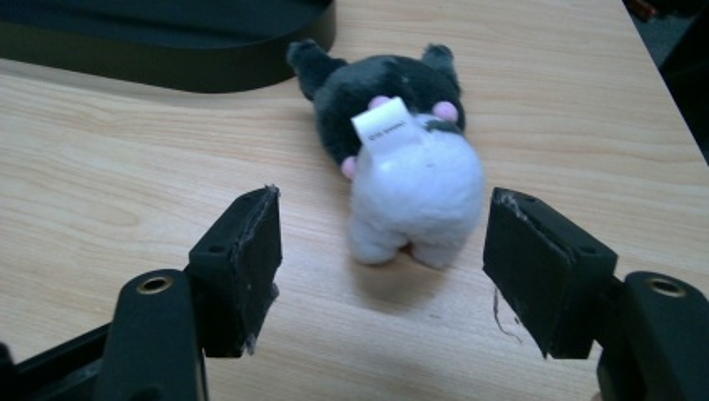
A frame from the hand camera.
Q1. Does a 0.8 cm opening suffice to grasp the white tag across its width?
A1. No

